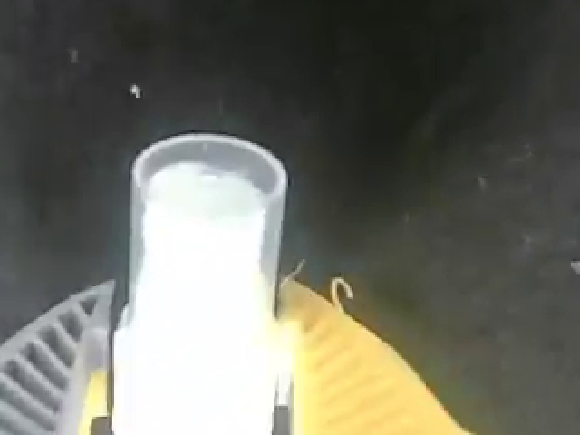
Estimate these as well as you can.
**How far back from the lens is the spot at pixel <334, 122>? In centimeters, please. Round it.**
The spot at pixel <334, 122> sits about 11cm away.

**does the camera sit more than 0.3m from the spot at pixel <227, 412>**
no

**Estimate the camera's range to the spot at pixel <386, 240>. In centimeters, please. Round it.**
The depth is 13cm.

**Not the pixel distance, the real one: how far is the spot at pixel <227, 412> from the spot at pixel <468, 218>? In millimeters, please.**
~49mm

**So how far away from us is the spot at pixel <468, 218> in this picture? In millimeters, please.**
That's 133mm.

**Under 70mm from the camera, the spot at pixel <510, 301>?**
no

